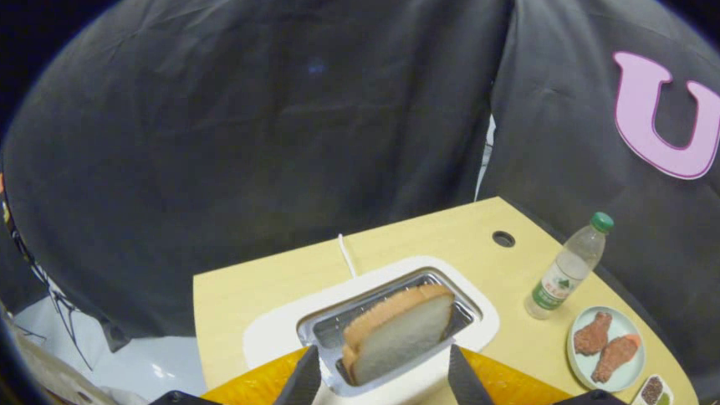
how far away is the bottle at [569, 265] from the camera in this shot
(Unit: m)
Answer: 0.300 meters
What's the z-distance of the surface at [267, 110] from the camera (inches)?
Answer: 22.7 inches
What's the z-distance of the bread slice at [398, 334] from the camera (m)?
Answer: 0.160 meters
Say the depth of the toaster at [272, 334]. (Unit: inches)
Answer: 7.2 inches
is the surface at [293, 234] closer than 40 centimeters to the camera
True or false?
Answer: False
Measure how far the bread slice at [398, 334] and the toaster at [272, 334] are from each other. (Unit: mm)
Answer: 100 millimeters
